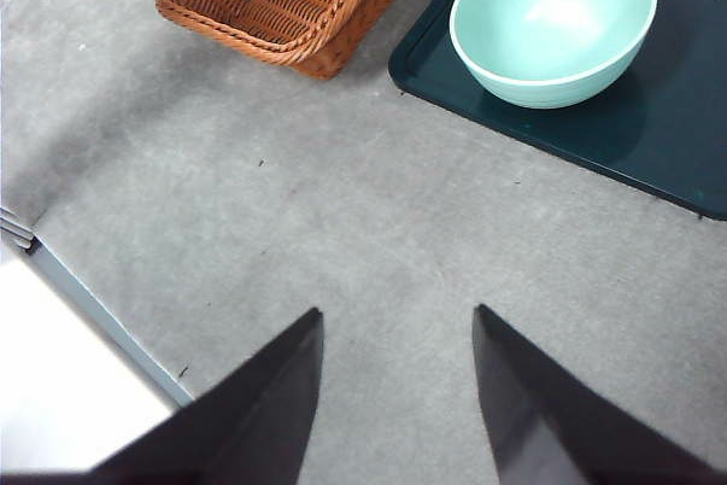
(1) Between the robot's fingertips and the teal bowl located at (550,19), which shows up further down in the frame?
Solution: In the frame, the robot's fingertips appear further down.
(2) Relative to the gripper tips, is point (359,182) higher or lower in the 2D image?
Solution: In the 2D image, point (359,182) appears higher than the gripper tips.
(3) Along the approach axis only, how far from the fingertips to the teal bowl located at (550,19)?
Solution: It's 29.7 centimetres.
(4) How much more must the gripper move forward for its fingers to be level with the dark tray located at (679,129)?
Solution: Approximately 21.6 centimetres.
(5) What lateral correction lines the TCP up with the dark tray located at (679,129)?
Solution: Probably 17.1 centimetres right.
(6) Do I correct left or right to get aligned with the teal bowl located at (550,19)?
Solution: I'm going with right.
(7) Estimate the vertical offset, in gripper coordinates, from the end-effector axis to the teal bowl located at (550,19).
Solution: The gripper should go 4.7 centimetres up.
